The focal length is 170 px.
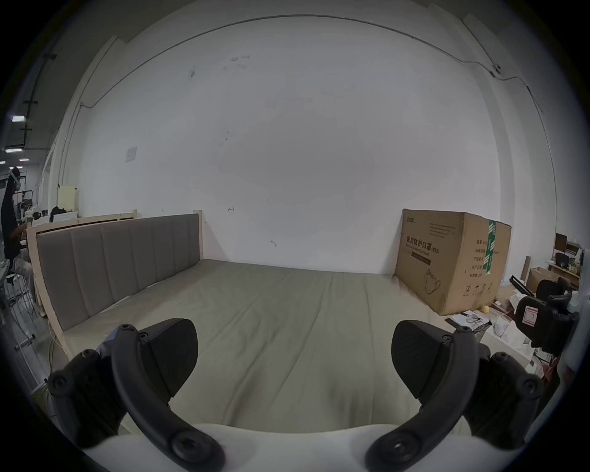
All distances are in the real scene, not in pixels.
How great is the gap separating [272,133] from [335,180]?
1.837 feet

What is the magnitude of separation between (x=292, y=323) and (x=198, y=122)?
62.32 inches

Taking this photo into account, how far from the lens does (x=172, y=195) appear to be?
1.21 m

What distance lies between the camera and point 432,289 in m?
0.70

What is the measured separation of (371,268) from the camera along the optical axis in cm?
119.7

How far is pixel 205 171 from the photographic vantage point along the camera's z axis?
3.843 ft

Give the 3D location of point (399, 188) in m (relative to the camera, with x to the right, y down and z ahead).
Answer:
(0.753, -0.348, 1.093)

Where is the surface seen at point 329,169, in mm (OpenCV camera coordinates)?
(234, -456, 1114)

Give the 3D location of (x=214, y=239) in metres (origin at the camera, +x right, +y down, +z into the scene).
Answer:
(-0.618, 0.024, 1.252)

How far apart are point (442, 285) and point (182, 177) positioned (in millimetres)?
1874

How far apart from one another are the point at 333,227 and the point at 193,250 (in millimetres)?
1012

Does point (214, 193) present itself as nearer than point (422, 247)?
No

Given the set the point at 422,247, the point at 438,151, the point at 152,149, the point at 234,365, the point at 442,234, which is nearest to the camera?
the point at 234,365

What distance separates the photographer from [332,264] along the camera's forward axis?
121.1 cm

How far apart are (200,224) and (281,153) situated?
804mm

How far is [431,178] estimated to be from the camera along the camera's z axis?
1048 millimetres

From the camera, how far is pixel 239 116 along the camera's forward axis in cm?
108.7

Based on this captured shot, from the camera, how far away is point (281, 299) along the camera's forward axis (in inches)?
30.12

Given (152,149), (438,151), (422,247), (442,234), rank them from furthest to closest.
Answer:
(152,149)
(438,151)
(422,247)
(442,234)

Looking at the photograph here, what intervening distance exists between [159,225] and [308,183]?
37.93 inches

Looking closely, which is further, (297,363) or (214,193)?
(214,193)

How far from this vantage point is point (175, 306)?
0.58 m
